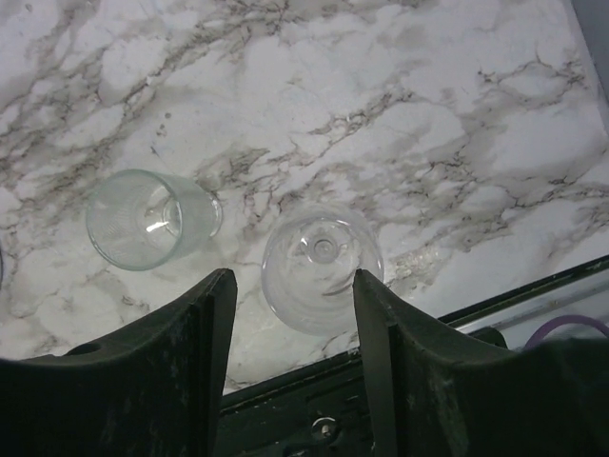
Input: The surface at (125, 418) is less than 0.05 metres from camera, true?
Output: no
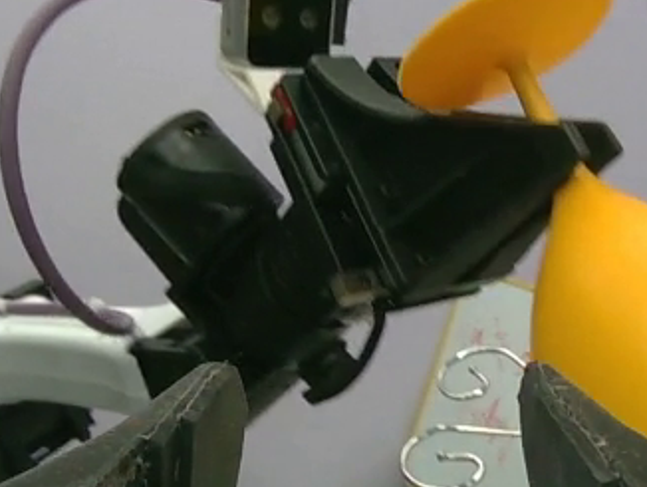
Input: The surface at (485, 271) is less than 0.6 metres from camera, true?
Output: yes
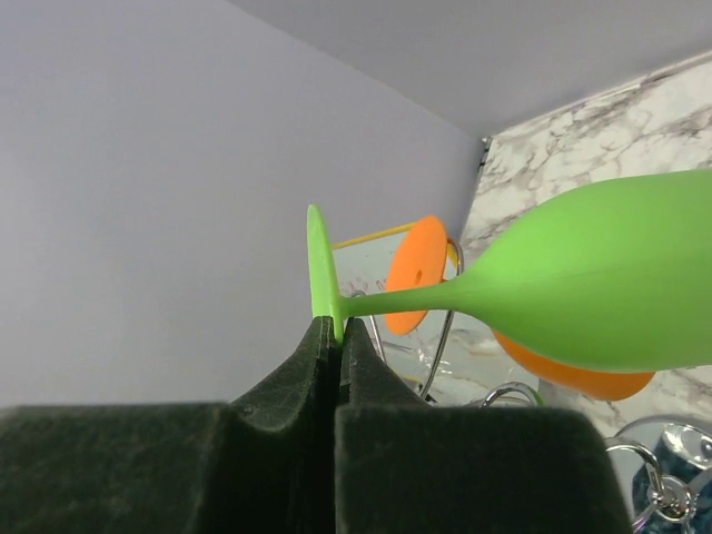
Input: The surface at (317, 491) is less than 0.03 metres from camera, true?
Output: no
